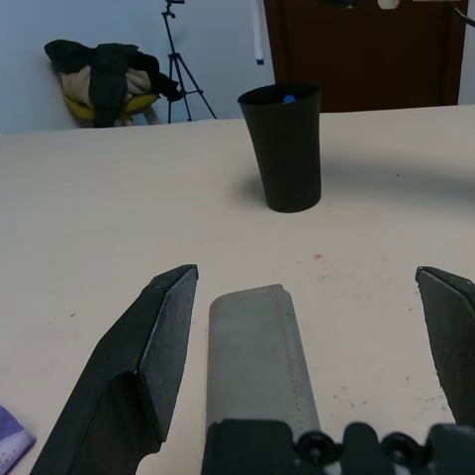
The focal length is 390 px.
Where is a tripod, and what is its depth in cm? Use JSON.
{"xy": [176, 59], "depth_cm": 212.1}
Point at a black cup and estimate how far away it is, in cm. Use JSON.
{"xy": [280, 111], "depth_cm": 34.1}
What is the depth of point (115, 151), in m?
0.688
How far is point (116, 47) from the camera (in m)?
1.440
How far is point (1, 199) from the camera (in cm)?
58.9
